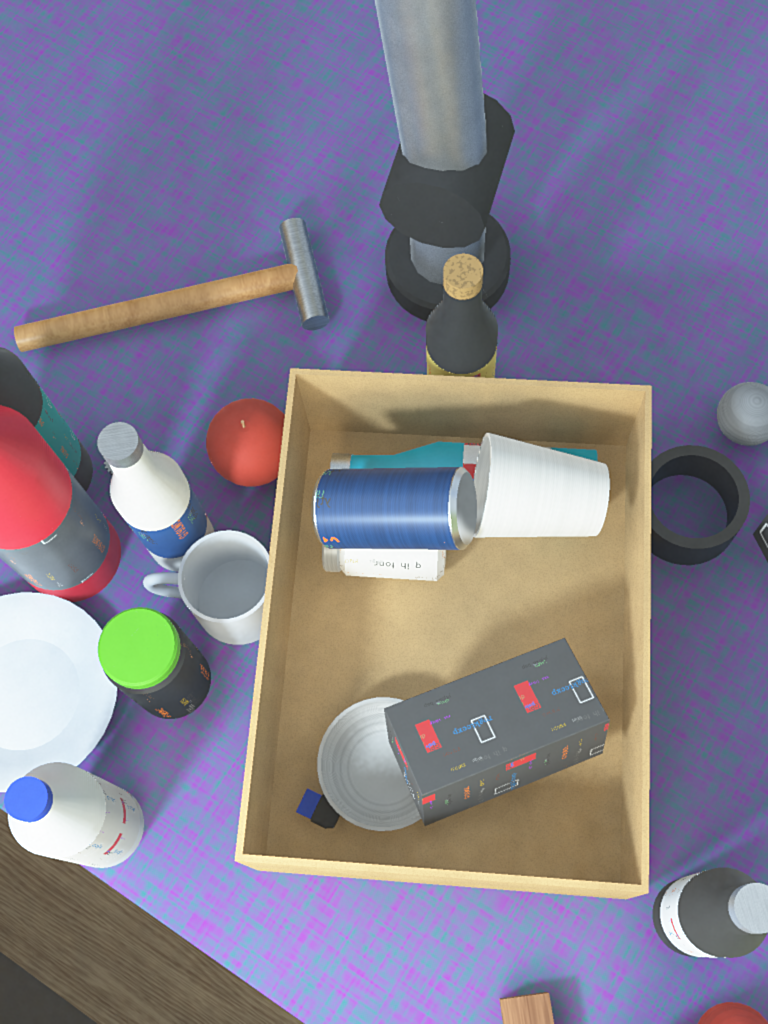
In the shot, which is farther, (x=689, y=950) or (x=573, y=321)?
(x=573, y=321)

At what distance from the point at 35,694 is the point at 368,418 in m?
0.379

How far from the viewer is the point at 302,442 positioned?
3.591 ft

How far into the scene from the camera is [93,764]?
1051 millimetres

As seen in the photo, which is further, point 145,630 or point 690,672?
point 690,672

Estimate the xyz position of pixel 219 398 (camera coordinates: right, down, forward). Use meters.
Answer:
(-0.155, -0.107, 1.161)

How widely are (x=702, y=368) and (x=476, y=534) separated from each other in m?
0.304

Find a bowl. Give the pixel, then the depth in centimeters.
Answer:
[365, 769], 103.2 centimeters

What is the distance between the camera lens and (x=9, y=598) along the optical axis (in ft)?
3.550

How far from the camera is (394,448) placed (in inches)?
44.55

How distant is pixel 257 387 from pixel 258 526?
0.139 m

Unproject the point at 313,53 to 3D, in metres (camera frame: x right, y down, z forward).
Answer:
(-0.074, -0.480, 1.289)

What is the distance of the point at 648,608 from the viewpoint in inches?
37.41

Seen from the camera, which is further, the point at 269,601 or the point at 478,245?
the point at 478,245

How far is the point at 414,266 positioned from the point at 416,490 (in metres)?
0.291

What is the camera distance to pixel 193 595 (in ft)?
3.511

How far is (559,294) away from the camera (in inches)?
46.45

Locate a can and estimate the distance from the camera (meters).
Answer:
(395, 508), 0.963 meters

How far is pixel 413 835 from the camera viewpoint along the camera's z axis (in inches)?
39.98
